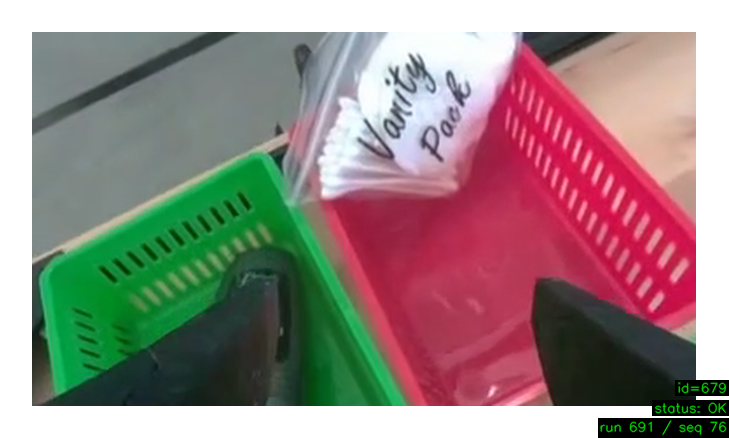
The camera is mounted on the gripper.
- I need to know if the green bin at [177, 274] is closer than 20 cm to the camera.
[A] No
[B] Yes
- [A] No
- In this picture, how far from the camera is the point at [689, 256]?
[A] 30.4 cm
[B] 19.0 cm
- [B] 19.0 cm
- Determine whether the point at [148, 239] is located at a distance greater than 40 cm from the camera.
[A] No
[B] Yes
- [A] No
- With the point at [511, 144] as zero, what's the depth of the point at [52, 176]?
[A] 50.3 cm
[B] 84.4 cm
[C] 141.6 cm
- [C] 141.6 cm
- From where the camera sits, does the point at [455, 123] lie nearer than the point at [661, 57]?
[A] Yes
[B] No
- [A] Yes
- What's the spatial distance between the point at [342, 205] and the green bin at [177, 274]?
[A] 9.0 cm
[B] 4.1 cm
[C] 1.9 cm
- [A] 9.0 cm
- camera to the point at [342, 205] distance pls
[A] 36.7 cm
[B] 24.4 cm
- [B] 24.4 cm
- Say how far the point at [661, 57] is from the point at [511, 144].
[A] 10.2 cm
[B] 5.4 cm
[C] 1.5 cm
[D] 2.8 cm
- [A] 10.2 cm
